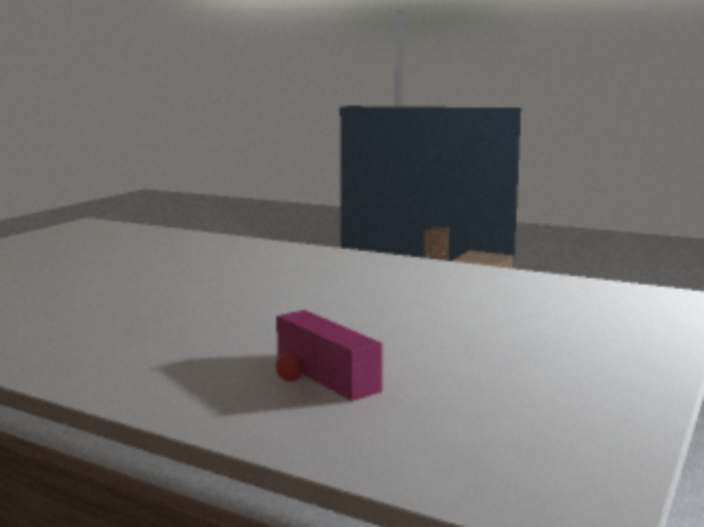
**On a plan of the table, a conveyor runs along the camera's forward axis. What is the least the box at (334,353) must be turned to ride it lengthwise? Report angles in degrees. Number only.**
38

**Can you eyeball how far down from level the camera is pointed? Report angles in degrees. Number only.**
15

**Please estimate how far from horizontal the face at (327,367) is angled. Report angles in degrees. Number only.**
90

